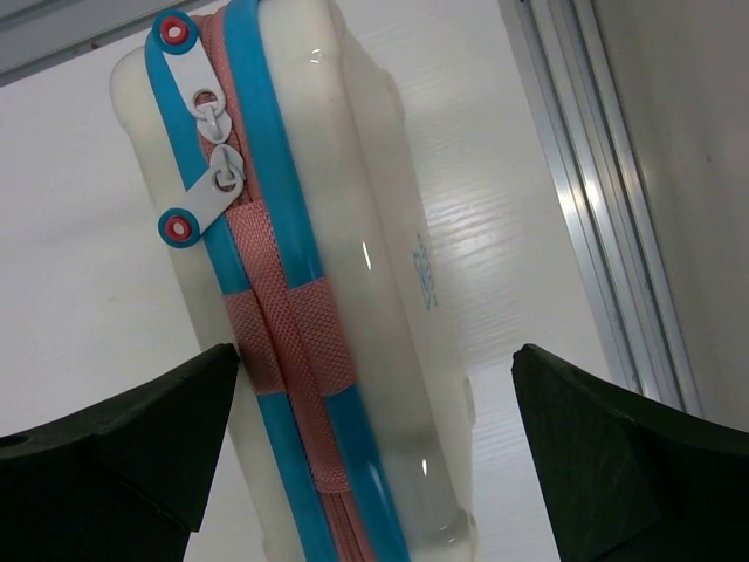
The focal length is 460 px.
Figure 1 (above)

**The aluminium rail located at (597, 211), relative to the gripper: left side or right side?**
right

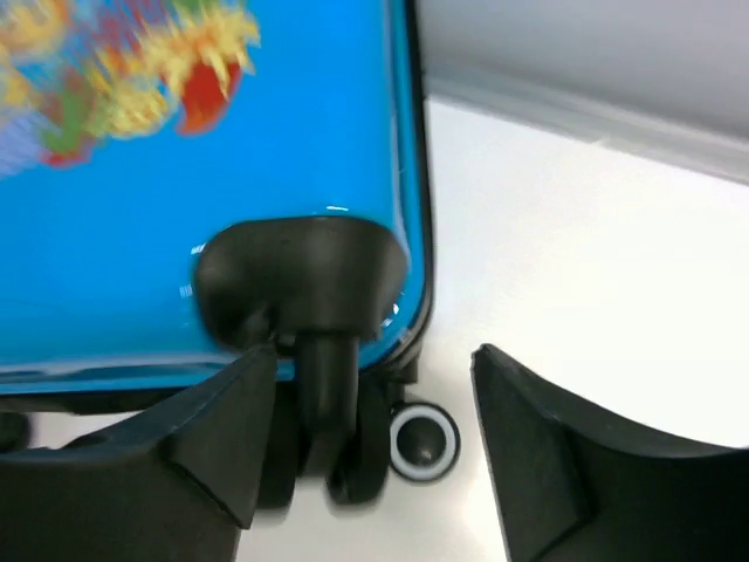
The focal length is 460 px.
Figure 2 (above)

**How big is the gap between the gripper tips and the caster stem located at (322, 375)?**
2.3 centimetres

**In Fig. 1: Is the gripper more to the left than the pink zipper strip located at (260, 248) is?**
nope

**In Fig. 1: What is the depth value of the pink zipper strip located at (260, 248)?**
13.4 centimetres

